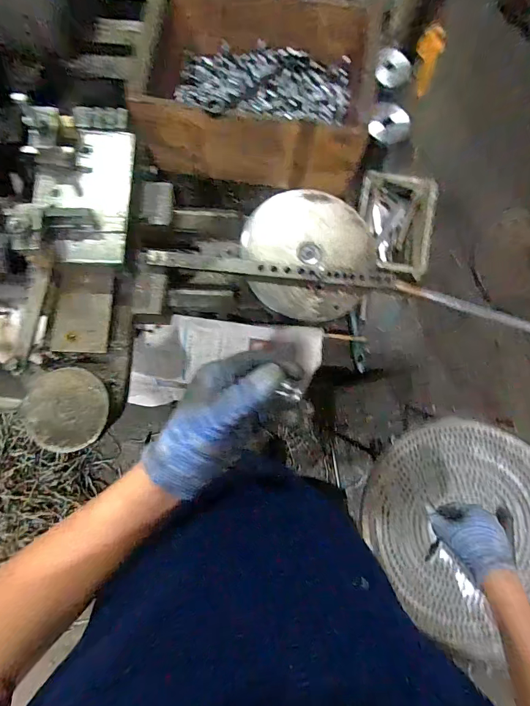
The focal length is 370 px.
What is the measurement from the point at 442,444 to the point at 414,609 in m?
0.279

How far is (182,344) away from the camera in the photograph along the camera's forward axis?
61.4 centimetres

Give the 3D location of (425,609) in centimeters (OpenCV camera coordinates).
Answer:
(27.0, 43.3, 62.4)

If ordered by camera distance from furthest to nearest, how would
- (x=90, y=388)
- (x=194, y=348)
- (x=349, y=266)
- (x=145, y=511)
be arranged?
(x=194, y=348) → (x=349, y=266) → (x=90, y=388) → (x=145, y=511)

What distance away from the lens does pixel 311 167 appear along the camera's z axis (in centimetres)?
59.1

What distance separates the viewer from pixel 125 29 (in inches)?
24.55

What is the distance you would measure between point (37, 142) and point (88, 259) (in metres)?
0.145

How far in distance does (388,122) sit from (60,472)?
1299 millimetres

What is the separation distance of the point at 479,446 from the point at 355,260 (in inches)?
17.06

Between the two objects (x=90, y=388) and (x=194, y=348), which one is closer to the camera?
(x=90, y=388)

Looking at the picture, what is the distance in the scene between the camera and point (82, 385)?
0.442 m

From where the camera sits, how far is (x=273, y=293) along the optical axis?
506mm

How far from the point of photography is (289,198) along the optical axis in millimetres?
537

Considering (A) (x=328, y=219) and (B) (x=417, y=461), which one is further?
(B) (x=417, y=461)

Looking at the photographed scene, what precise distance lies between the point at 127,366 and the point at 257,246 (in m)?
0.243

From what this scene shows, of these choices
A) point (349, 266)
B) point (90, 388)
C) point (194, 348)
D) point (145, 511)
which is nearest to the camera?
point (145, 511)

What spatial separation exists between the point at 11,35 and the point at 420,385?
85.4cm

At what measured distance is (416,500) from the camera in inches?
26.07

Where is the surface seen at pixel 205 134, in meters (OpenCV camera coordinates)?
(-0.096, -0.351, 0.594)

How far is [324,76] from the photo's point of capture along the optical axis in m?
0.650

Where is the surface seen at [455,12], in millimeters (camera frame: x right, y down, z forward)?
(705, -1264, 1370)

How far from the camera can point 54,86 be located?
0.619 metres
